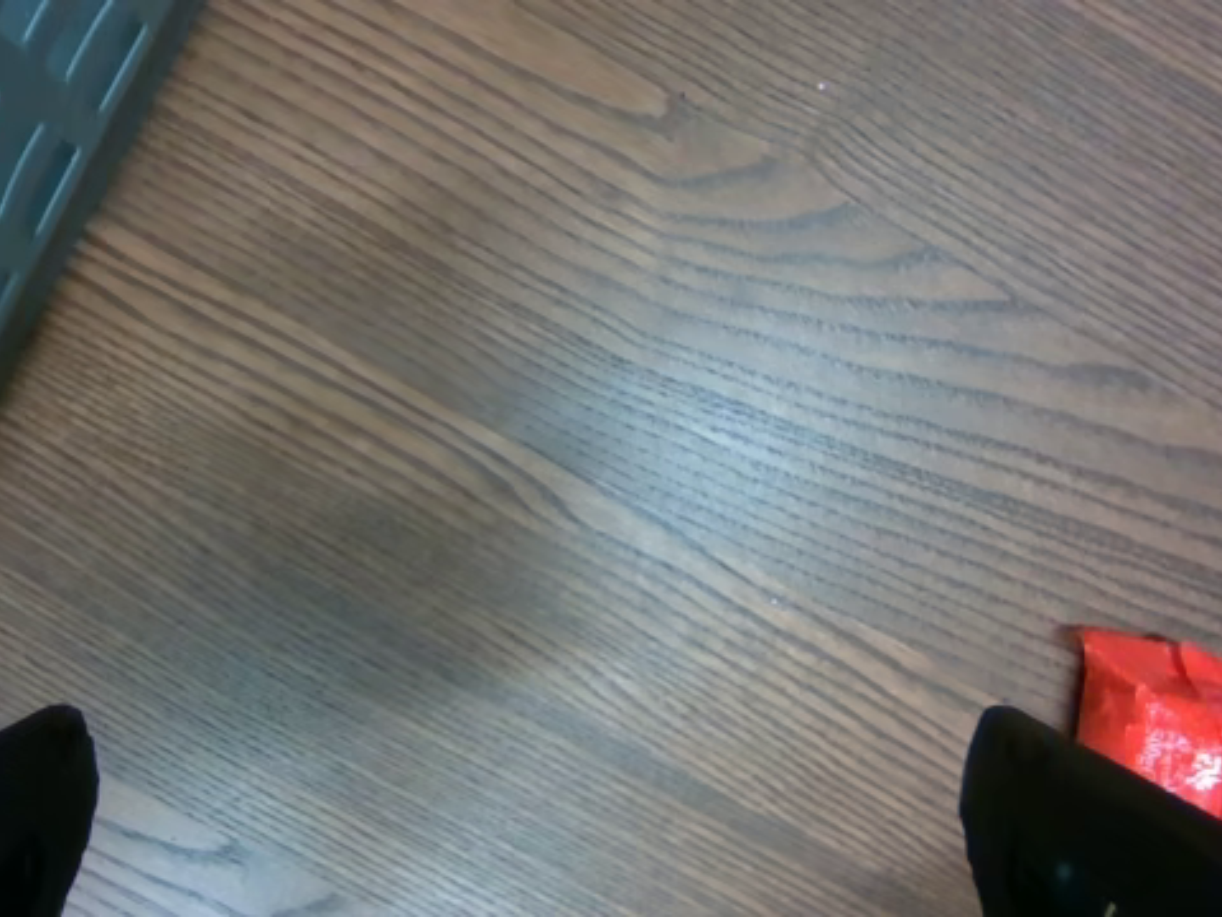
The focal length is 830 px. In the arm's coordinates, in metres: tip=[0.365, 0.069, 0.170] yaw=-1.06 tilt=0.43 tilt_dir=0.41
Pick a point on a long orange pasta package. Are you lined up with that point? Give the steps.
Long orange pasta package: pixel (1218, 737)
Going straight down, the gripper lands at: (490, 546)
Offset right in the image ≈ 0.224 m
Offset up in the image ≈ -0.053 m
Image right, in the arm's axes = (cos(yaw), sin(yaw)) = (cos(-1.06), sin(-1.06)) = (0.489, -0.872)
Image up, in the arm's axes = (-sin(yaw), cos(yaw)) = (0.872, 0.489)
Move = offset right * image right + offset up * image up = 0.224 * (0.489, -0.872) + (-0.053) * (0.872, 0.489) = (0.063, -0.221) m
Goal = tip + move = (0.365, 0.069) + (0.063, -0.221) = (0.428, -0.152) m
Distance to move = sqrt(0.063^2 + (-0.221)^2) = 0.230 m
Lined up (within 0.02 m)? 0.230 >= 0.02, so no
